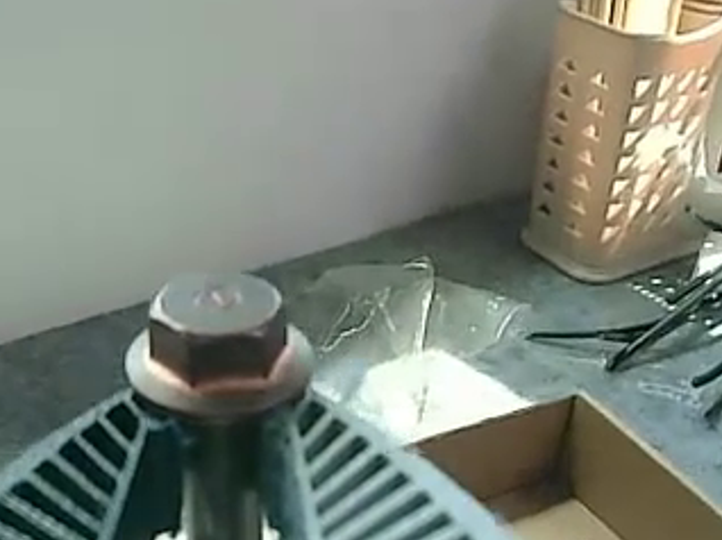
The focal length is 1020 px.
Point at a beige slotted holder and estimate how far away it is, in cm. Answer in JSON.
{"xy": [627, 110], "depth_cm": 57.8}
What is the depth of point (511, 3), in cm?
65.1
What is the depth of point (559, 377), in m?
0.549
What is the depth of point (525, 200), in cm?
73.1
